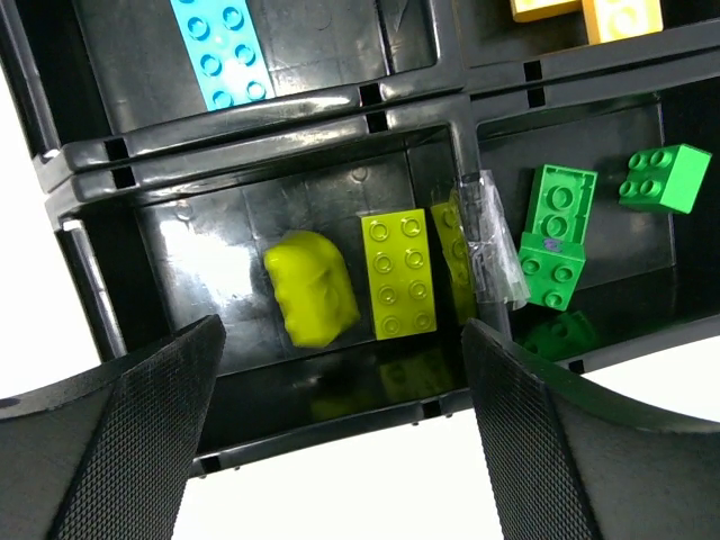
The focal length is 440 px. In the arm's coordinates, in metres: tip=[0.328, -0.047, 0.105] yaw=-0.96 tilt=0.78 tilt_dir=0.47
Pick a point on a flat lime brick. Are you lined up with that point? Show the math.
Flat lime brick: pixel (397, 273)
Spot straight below the gripper: (329, 298)
Offset right in the image ≈ 0.034 m
Offset up in the image ≈ 0.010 m
Image right, in the arm's axes = (cos(yaw), sin(yaw)) = (cos(-0.96), sin(-0.96)) = (0.574, -0.819)
Image up, in the arm's axes = (-sin(yaw), cos(yaw)) = (0.819, 0.574)
Move = offset right × image right + offset up × image up = 0.034 × (0.574, -0.819) + 0.010 × (0.819, 0.574) = (0.028, -0.022) m
New position = tip + move = (0.328, -0.047) + (0.028, -0.022) = (0.356, -0.069) m
Length of the move = √(0.028² + (-0.022)²) = 0.036 m
Lined up (within 0.02 m)? 0.036 ≥ 0.02, so no
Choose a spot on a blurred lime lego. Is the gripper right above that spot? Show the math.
Blurred lime lego: pixel (309, 287)
Spot straight below the gripper: (329, 298)
Offset right in the image ≈ -0.010 m
Offset up in the image ≈ 0.005 m
Image right, in the arm's axes = (cos(yaw), sin(yaw)) = (cos(-0.96), sin(-0.96)) = (0.574, -0.819)
Image up, in the arm's axes = (-sin(yaw), cos(yaw)) = (0.819, 0.574)
Move = offset right × image right + offset up × image up = -0.010 × (0.574, -0.819) + 0.005 × (0.819, 0.574) = (-0.002, 0.011) m
New position = tip + move = (0.328, -0.047) + (-0.002, 0.011) = (0.326, -0.036) m
Length of the move = √((-0.002)² + 0.011²) = 0.011 m
Lined up (within 0.02 m)? 0.011 < 0.02, so yes
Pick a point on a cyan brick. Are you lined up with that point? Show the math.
Cyan brick: pixel (222, 51)
Spot straight below the gripper: (329, 298)
Offset right in the image ≈ -0.050 m
Offset up in the image ≈ 0.113 m
Image right, in the arm's axes = (cos(yaw), sin(yaw)) = (cos(-0.96), sin(-0.96)) = (0.574, -0.819)
Image up, in the arm's axes = (-sin(yaw), cos(yaw)) = (0.819, 0.574)
Move = offset right × image right + offset up × image up = -0.050 × (0.574, -0.819) + 0.113 × (0.819, 0.574) = (0.064, 0.106) m
New position = tip + move = (0.328, -0.047) + (0.064, 0.106) = (0.392, 0.059) m
Length of the move = √(0.064² + 0.106²) = 0.124 m
Lined up (within 0.02 m)? 0.124 ≥ 0.02, so no
